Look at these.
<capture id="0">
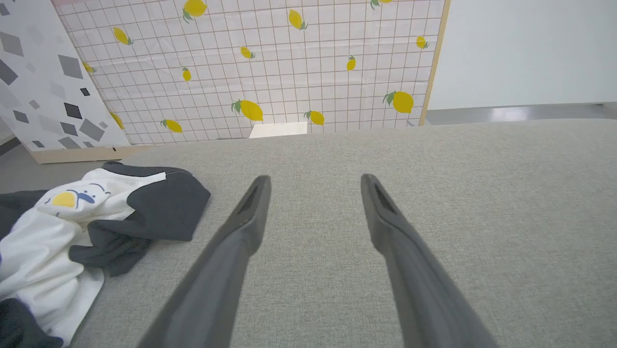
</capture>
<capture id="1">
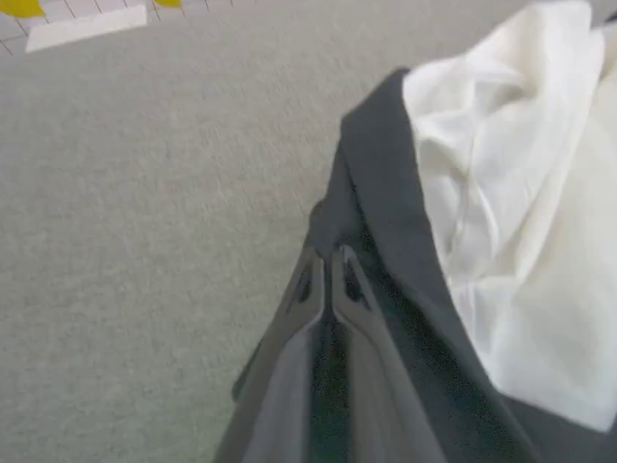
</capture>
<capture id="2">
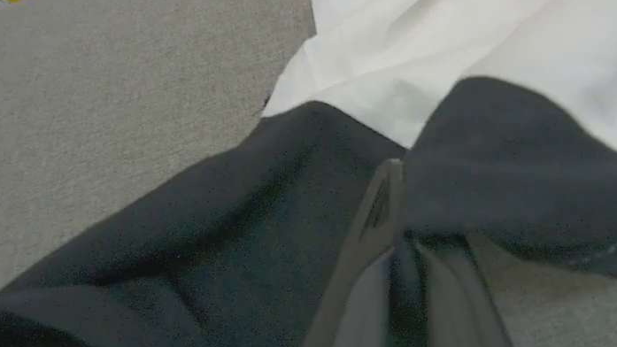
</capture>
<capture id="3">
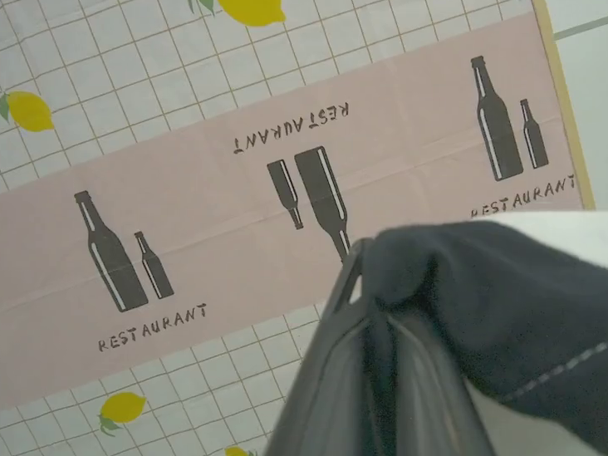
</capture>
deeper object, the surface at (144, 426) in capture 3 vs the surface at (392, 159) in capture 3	surface at (144, 426) in capture 3
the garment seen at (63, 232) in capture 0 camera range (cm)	20.2
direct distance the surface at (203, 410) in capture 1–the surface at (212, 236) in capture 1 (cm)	7.3
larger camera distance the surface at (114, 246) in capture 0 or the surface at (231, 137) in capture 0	surface at (231, 137) in capture 0
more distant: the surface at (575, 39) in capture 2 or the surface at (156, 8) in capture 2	surface at (156, 8) in capture 2
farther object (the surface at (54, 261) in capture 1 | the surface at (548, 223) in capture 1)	surface at (54, 261) in capture 1
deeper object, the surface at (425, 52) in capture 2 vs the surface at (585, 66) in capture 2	surface at (425, 52) in capture 2
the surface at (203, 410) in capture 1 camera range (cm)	13.1
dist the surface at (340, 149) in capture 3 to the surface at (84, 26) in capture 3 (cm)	39.0
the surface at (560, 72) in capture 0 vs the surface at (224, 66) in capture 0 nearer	surface at (224, 66) in capture 0
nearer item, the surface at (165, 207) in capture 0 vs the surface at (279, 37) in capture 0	surface at (165, 207) in capture 0
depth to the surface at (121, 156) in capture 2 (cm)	21.3
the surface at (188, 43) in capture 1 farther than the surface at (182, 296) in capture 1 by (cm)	10.0
